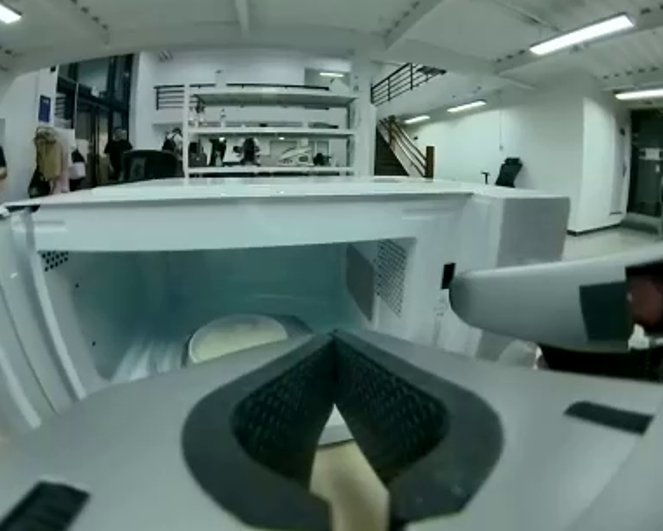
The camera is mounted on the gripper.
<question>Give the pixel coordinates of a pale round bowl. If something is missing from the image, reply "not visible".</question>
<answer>(x=237, y=336)</answer>
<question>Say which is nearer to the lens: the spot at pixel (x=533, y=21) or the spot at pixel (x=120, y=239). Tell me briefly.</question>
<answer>I'd say the spot at pixel (x=120, y=239).</answer>
